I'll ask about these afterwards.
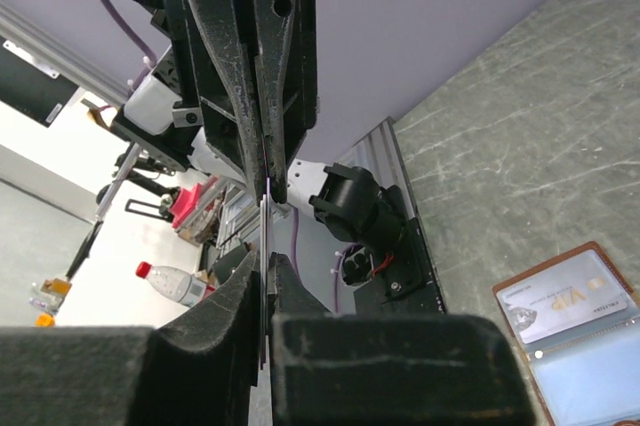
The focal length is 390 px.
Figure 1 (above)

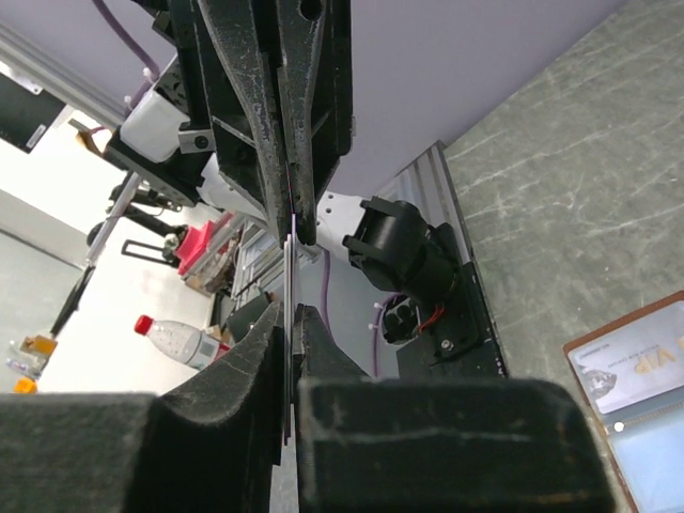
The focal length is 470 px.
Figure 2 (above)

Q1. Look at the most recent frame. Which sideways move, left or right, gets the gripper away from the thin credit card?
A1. left

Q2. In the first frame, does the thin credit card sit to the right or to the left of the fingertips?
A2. right

